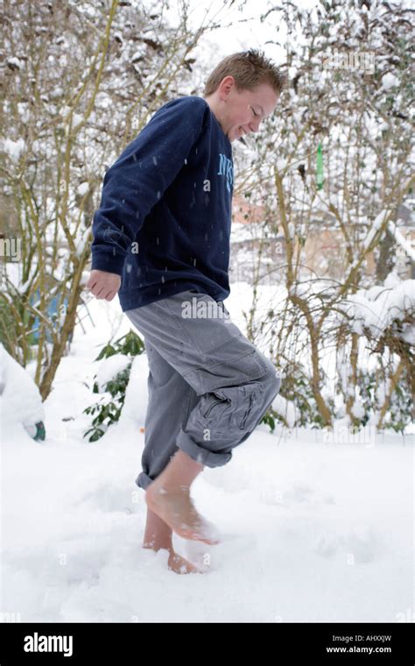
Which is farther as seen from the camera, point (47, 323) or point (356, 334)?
point (47, 323)

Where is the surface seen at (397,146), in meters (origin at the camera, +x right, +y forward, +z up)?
(1.05, 3.20, 1.03)

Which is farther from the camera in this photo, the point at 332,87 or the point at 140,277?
the point at 332,87

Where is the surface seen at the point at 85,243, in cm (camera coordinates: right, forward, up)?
(-67, 317, 49)

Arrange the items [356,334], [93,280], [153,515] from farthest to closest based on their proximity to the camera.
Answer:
[356,334]
[153,515]
[93,280]

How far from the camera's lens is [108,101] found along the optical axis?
12.3 feet

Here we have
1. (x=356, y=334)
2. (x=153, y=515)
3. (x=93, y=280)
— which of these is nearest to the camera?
(x=93, y=280)

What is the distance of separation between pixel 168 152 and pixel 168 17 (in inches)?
79.3

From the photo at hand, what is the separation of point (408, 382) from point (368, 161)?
4.69 feet

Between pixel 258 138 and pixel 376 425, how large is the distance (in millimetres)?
1742

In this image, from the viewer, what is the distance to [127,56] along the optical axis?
11.2 ft

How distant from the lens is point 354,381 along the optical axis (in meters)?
2.90

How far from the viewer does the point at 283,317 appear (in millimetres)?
2797

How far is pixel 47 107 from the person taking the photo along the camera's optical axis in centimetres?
348

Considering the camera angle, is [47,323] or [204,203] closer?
[204,203]

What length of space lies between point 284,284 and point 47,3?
2.01m

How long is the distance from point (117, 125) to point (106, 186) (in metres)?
2.23

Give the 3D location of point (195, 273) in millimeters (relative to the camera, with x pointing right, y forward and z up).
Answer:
(-30, 1443, 148)

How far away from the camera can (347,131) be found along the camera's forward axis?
135 inches

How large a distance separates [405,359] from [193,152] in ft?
5.27

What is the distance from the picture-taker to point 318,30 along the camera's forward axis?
3.09m

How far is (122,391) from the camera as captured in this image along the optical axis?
3041 mm

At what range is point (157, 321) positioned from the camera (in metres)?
1.43
